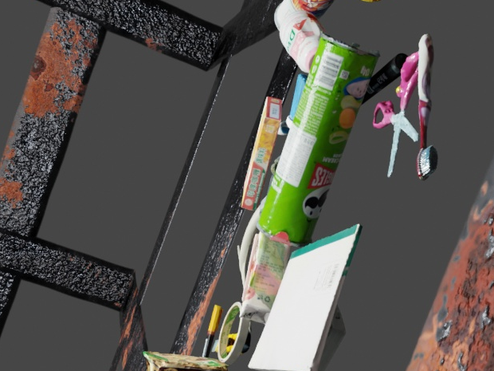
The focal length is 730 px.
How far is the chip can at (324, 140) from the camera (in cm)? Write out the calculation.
Edges: (351, 45), (280, 238)
Actual size across the view ~ 23.5 cm
Size in pixels = sqrt((351 - 280)**2 + (238 - 45)**2) = 206 px
Distance = focal length * actual size / size in pixels = 730 * 23.5 / 206 = 83.3 cm
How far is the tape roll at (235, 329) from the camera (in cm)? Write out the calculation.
Edges: (240, 302), (227, 364)
Actual size across the view ~ 8.8 cm
Size in pixels = sqrt((240 - 227)**2 + (364 - 302)**2) = 63 px
Distance = focal length * actual size / size in pixels = 730 * 8.8 / 63 = 102.0 cm
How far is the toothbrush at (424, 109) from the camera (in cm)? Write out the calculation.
Edges: (427, 34), (427, 178)
Actual size across the view ~ 13.4 cm
Size in pixels = 178 - 34 = 144 px
Distance = focal length * actual size / size in pixels = 730 * 13.4 / 144 = 67.9 cm
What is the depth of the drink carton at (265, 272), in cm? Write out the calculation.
Edges: (276, 238), (244, 316)
Actual size across the view ~ 10.7 cm
Size in pixels = sqrt((276 - 244)**2 + (316 - 238)**2) = 84 px
Distance = focal length * actual size / size in pixels = 730 * 10.7 / 84 = 93.0 cm
